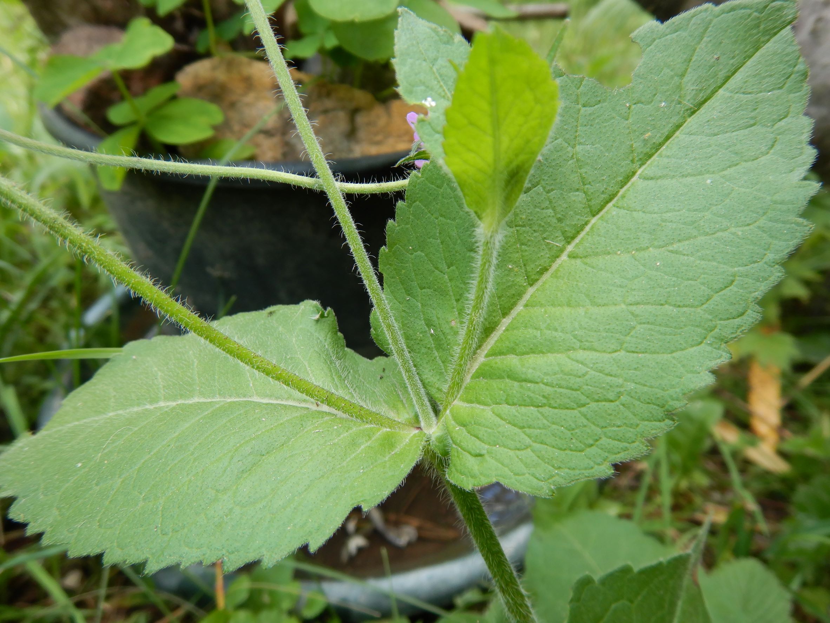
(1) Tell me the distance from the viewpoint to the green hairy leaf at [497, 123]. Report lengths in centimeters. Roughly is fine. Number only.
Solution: 13
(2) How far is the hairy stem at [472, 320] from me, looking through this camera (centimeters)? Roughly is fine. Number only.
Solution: 16
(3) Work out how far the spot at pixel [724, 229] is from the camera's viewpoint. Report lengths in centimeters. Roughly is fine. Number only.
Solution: 16
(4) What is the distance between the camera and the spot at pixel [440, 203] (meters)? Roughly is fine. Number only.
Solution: 0.17
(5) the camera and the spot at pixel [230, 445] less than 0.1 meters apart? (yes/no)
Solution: no
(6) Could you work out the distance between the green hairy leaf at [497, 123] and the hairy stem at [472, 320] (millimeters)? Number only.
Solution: 44
